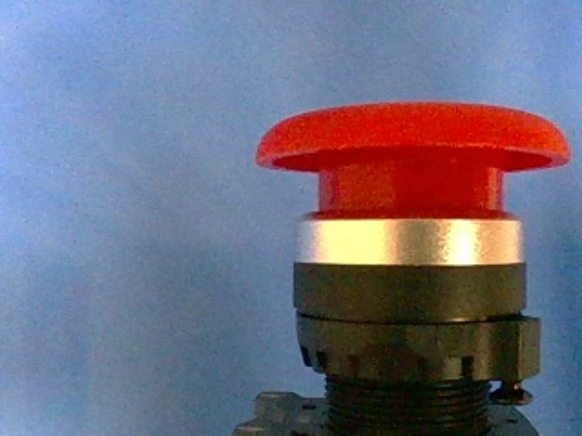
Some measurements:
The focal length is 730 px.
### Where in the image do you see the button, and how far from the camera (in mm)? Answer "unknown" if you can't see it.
x=409, y=316, 78mm

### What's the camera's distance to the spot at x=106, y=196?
about 156mm

